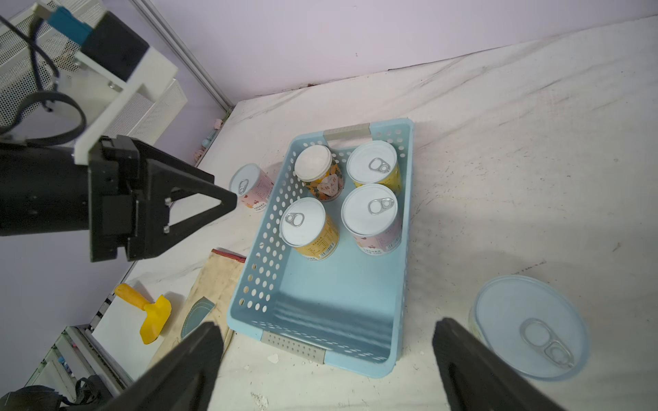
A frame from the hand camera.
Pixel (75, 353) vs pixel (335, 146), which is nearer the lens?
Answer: pixel (335, 146)
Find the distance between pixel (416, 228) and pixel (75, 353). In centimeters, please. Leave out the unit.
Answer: 74
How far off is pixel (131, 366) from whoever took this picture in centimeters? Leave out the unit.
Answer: 42
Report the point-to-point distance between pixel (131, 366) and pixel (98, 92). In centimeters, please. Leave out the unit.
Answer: 49
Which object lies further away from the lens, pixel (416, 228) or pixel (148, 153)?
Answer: pixel (416, 228)
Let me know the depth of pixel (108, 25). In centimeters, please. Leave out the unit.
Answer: 14
